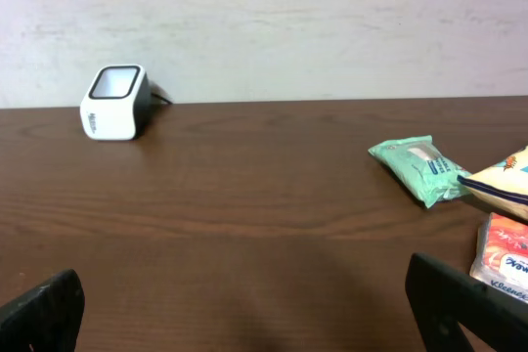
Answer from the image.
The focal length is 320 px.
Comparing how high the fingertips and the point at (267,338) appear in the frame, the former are higher.
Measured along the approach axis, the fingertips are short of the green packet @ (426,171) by 24.7cm.
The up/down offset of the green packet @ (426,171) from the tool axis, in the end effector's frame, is 7.0cm down.
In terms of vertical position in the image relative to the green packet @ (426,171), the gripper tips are further down.
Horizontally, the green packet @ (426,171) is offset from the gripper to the right.
